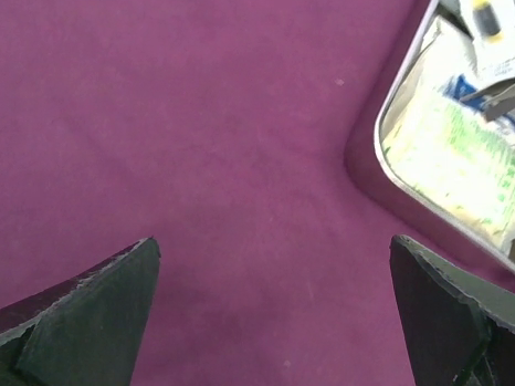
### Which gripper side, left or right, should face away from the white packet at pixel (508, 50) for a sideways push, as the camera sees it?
Left

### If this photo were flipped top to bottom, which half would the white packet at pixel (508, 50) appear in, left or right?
Right

